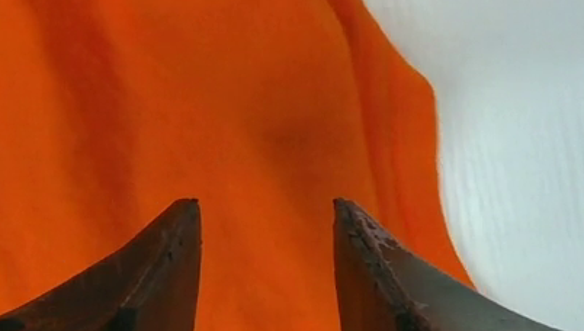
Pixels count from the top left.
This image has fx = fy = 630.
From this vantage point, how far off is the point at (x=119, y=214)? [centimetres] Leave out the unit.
20.9
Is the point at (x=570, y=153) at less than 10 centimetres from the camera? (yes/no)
No
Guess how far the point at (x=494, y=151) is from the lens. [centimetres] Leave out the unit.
21.0
